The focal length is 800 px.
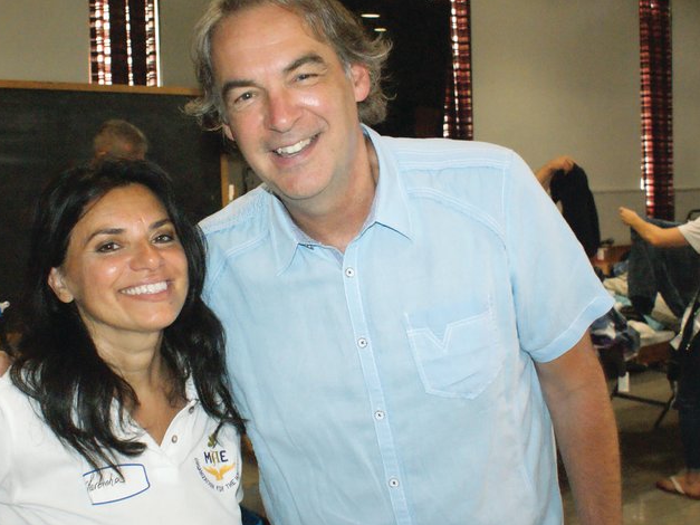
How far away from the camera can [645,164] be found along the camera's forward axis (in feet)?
35.3

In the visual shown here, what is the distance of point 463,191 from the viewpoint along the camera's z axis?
157 cm

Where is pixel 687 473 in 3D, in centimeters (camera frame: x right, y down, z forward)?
(190, 118, 466)

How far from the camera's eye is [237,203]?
1.81 m

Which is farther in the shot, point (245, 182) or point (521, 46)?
point (521, 46)

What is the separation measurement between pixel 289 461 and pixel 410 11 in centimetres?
618

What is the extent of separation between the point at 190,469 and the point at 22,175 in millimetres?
4272

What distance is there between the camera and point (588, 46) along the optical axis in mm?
9851

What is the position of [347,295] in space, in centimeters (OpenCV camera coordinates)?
(0, 6, 153)

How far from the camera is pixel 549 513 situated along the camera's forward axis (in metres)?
1.68

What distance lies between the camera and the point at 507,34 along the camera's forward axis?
892 centimetres

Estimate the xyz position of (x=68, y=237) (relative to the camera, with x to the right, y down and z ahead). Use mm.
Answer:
(-568, -50, 1581)

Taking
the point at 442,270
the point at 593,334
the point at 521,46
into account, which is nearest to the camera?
the point at 442,270

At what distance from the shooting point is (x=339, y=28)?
1.69 m

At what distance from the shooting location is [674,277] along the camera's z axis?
4980mm

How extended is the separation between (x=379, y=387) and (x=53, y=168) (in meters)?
4.48

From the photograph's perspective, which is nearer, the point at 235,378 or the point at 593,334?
the point at 235,378

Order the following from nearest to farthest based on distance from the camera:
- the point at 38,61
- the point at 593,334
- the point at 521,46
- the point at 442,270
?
1. the point at 442,270
2. the point at 593,334
3. the point at 38,61
4. the point at 521,46

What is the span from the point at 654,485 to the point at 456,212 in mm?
3826

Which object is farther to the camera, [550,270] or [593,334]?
[593,334]

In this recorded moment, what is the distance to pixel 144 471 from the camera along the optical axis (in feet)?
4.86

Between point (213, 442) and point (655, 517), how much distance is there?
343 cm

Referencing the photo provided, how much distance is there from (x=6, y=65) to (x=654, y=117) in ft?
27.3
